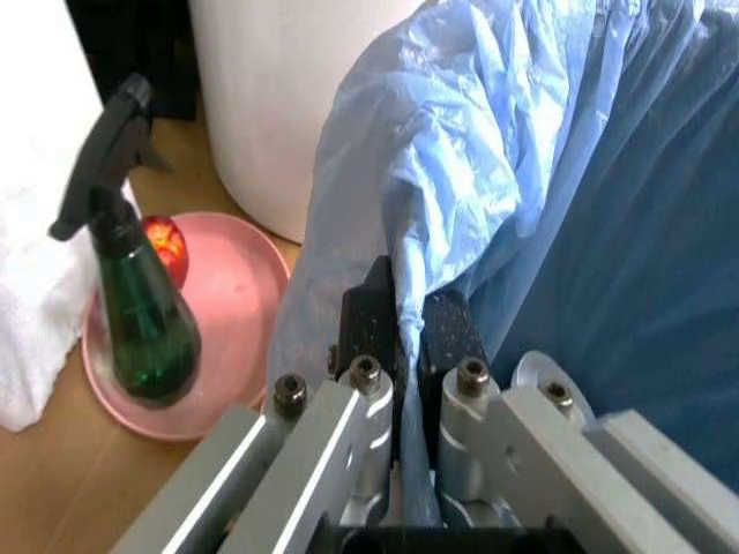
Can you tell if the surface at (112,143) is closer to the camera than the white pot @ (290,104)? yes
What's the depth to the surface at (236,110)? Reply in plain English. From the viewpoint of this photo, the surface at (236,110) is 16.3 inches away.
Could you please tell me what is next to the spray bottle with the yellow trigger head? The spray bottle's trigger head is actually black, and a red, round fruit-like object is next to it.
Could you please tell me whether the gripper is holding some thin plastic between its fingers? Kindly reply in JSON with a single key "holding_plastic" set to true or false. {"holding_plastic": true}
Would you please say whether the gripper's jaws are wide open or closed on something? Closed on something
